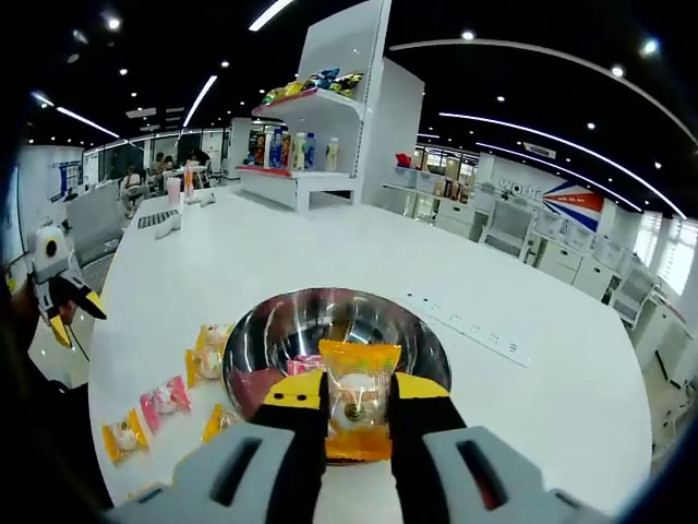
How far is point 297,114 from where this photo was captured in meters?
1.040

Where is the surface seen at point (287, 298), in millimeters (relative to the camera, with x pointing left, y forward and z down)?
(80, 246, 39)

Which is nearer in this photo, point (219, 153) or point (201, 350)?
point (201, 350)

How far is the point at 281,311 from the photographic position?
0.774 feet

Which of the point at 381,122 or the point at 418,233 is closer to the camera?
the point at 418,233

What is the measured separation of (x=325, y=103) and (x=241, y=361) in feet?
3.433

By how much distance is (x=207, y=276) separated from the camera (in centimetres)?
40.3

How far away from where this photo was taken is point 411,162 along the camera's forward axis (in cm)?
254.5

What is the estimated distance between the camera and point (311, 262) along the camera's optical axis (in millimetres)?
524

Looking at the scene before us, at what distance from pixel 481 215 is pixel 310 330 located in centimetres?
225.4

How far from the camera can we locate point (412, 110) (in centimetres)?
282.4

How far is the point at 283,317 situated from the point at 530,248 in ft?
7.601

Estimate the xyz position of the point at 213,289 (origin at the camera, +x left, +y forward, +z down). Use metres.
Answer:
(0.275, 0.370, 0.050)

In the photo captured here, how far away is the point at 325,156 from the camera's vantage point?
106.5 centimetres

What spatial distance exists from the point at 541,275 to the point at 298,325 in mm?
845

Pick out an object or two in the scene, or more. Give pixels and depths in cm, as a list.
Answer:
- orange-wrapped marshmallow [356, 406]: 8.8 cm
- steel bowl [266, 333]: 21.1 cm

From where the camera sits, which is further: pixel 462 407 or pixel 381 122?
pixel 381 122

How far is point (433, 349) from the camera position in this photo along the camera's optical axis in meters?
0.200
